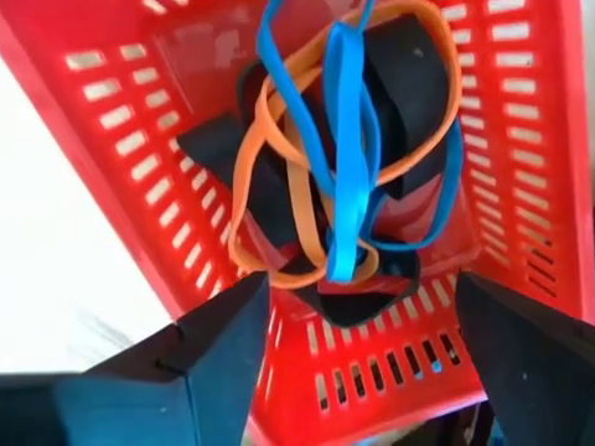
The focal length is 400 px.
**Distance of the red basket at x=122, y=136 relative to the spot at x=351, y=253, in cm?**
6.6

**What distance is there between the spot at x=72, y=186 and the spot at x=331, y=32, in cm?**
10.7

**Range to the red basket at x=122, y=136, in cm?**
10.3

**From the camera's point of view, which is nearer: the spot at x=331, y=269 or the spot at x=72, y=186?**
spot at x=331, y=269

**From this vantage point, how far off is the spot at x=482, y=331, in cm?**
8.9

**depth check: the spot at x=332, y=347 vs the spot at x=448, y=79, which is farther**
spot at x=332, y=347

